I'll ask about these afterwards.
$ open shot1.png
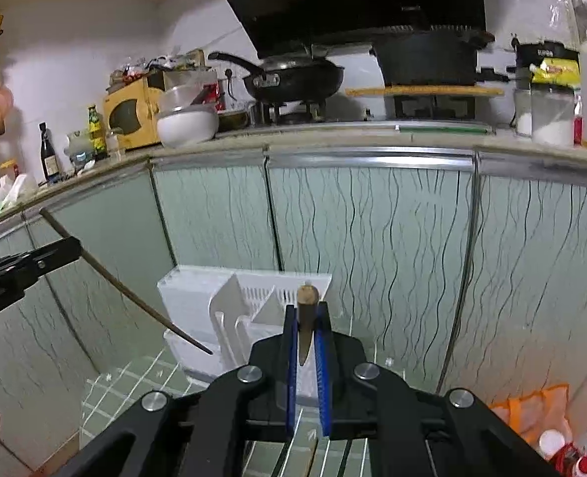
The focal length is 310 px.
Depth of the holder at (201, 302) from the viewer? ~38.3 centimeters.
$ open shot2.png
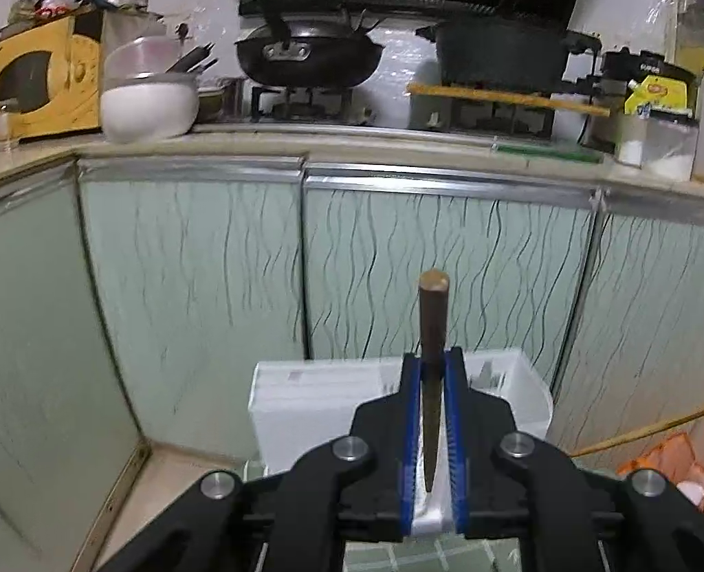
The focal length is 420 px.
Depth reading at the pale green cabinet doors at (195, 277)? ~70.2 centimeters.
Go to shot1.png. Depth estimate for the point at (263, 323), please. ~37.3 centimeters.
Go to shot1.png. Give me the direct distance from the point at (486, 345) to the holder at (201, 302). ~61.1 centimeters.
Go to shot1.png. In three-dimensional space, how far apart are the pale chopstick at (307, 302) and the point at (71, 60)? ~155.9 centimeters.
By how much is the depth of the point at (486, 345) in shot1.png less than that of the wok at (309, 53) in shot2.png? 12.3 centimeters.
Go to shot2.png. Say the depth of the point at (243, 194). ~62.7 centimeters.
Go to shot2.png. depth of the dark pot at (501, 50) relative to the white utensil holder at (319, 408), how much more ~36.9 centimeters.
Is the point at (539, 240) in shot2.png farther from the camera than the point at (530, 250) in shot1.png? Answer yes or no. Yes.
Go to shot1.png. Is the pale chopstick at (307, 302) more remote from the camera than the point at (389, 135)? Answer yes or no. No.
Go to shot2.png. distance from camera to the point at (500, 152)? ~58.6 centimeters.
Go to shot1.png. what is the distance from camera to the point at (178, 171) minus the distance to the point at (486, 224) ~35.6 centimeters.
